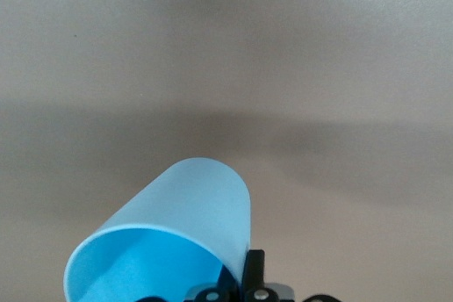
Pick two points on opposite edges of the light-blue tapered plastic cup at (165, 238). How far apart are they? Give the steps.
Real span ≈ 9.0 cm
Endpoints: (64, 276), (249, 207)
Span in the image = √((249 - 64)² + (276 - 207)²) = 197 px
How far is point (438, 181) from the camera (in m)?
0.280
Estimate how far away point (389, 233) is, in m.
0.310
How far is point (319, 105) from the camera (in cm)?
26.3
